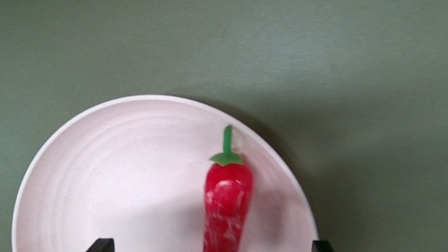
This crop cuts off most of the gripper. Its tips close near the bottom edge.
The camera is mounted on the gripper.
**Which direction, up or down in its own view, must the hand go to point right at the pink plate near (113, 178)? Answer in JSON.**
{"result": "up"}

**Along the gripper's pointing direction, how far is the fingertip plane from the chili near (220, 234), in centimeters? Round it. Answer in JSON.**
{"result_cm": 3}

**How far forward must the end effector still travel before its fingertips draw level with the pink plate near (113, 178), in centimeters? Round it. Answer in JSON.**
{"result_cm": 6}

